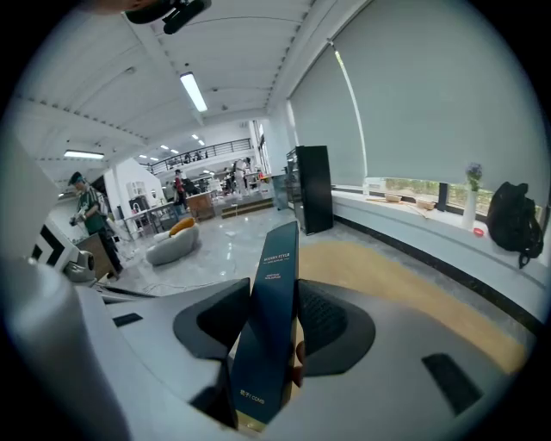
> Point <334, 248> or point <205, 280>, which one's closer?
point <334, 248>
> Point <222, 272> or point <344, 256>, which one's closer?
point <344, 256>
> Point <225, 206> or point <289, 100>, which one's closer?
point <289, 100>
